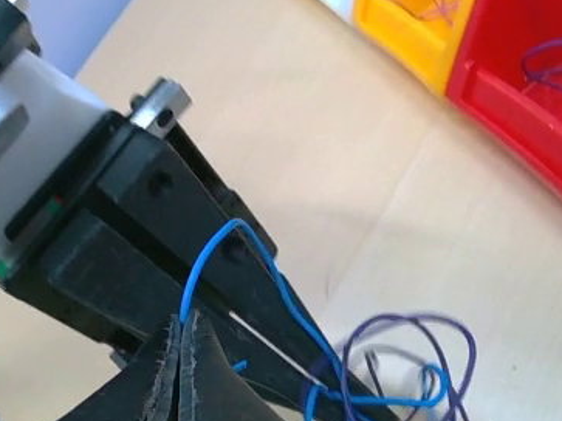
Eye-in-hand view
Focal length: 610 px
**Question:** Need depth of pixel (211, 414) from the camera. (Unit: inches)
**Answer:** It's about 3.3 in away.

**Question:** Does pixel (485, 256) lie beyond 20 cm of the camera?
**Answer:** Yes

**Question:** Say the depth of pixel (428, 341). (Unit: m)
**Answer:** Estimated at 0.326 m.

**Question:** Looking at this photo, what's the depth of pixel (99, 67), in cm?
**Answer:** About 71.8 cm.

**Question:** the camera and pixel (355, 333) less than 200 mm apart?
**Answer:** No

